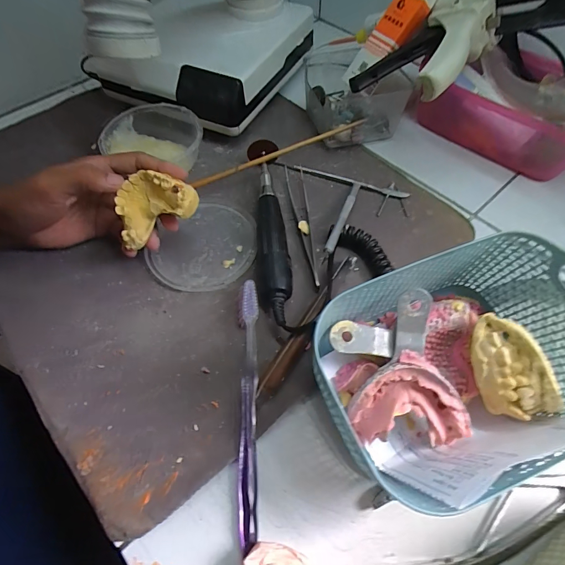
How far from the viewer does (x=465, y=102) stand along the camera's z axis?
368mm

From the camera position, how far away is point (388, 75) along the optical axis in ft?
1.212

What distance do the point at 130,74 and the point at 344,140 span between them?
9.70 inches

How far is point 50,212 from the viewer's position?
11.40 inches

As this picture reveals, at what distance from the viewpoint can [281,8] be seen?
40.7cm

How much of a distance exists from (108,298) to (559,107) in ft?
1.485

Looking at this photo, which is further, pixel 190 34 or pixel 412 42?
pixel 190 34

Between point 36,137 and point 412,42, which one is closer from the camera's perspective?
point 412,42

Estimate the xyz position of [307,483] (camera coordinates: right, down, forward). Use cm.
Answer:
(1.7, 13.6, 24.1)

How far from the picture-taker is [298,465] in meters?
0.246

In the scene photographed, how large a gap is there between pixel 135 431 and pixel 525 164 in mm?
442

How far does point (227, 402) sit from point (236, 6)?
43.8 centimetres

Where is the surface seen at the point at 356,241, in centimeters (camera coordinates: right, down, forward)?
(6.7, -3.7, 32.3)

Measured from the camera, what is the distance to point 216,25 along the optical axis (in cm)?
39.2

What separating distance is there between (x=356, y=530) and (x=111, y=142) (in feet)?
1.328

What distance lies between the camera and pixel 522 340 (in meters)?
0.212

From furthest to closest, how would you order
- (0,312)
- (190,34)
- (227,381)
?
(190,34)
(0,312)
(227,381)

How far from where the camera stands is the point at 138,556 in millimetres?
223

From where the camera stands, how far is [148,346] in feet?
0.946

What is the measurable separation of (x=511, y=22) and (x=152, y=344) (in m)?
0.451

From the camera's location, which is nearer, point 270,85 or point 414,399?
point 414,399

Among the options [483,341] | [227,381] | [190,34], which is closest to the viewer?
[483,341]

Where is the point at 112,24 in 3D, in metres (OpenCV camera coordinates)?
(-0.144, -0.218, 0.301)
